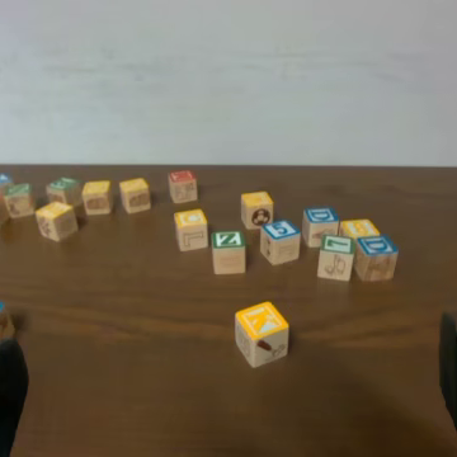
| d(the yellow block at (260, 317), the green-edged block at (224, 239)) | 11.0 centimetres. |
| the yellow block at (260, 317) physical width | 2.9 centimetres. |
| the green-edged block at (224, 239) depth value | 39.3 centimetres. |
